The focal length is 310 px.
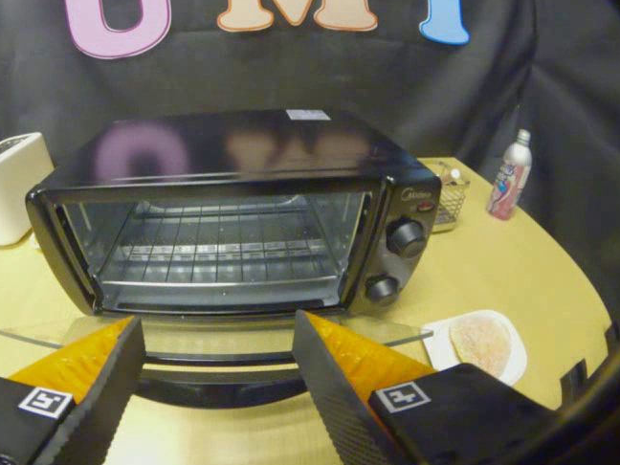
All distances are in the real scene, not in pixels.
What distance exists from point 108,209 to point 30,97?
58.4 cm

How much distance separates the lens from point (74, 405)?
0.057m

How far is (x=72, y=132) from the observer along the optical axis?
557 mm

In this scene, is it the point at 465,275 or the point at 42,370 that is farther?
the point at 465,275

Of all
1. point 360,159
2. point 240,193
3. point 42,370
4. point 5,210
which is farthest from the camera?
point 5,210

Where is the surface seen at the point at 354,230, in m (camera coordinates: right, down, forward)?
(0.040, -0.002, 0.280)

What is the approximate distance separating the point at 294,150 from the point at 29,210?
0.766ft

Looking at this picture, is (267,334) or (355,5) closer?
(267,334)

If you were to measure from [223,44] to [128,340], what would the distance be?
659 millimetres

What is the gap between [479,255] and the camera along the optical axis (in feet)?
1.583

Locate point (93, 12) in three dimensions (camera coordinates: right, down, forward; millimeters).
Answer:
(-424, -542, 383)

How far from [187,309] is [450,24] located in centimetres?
90.9

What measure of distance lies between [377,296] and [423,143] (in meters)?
0.660

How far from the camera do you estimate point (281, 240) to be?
1.272 feet

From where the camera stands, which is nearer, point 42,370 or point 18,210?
point 42,370

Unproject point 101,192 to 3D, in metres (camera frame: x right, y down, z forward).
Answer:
(-0.145, -0.030, 0.184)

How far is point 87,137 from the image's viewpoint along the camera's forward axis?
1.896ft

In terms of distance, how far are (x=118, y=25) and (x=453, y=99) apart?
2.849 feet

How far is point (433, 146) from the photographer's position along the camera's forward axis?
82.6cm

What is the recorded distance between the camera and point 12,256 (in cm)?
32.6

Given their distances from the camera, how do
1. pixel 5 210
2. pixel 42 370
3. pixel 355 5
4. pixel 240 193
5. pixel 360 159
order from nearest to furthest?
pixel 42 370 < pixel 240 193 < pixel 360 159 < pixel 5 210 < pixel 355 5

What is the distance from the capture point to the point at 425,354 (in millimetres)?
321

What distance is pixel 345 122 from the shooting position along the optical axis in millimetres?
352
